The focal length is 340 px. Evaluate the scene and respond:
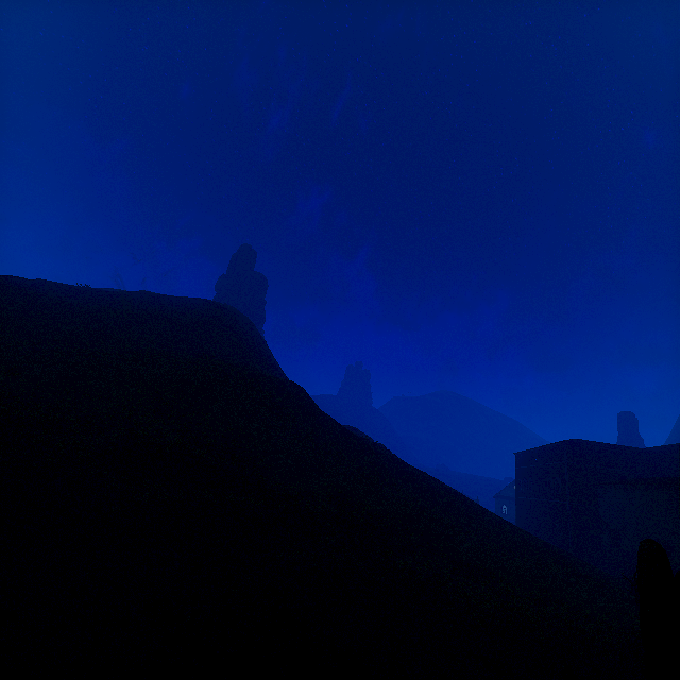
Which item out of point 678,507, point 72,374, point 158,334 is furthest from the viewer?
point 158,334

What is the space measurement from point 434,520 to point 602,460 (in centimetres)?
2551

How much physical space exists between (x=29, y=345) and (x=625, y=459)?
53182mm

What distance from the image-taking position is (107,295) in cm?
3775

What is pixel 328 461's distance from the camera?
2514 centimetres

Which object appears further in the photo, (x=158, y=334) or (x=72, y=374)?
(x=158, y=334)

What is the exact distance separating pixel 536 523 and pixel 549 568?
26.6 m

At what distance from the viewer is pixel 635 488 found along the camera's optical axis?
2847 centimetres

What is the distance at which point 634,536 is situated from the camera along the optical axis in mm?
27969

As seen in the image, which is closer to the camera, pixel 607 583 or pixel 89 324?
pixel 607 583

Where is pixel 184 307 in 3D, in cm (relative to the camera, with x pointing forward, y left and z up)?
(4084, 1870, 389)

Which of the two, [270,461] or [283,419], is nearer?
[270,461]

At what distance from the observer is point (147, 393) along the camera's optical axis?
1939cm

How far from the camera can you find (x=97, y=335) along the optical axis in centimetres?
2581

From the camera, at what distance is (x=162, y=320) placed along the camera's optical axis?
34.5 meters

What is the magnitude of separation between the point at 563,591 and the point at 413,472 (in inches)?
555

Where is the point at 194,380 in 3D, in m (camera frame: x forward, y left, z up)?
(22.16, 9.45, -2.67)

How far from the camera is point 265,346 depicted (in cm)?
4569

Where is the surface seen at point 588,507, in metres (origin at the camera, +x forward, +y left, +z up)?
(34.44, -25.13, -16.95)

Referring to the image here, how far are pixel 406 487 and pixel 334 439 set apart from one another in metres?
6.76

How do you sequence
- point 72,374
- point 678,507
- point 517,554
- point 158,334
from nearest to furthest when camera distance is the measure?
point 72,374 → point 517,554 → point 678,507 → point 158,334

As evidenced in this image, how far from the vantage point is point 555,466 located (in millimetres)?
38500

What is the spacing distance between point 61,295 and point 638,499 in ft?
182
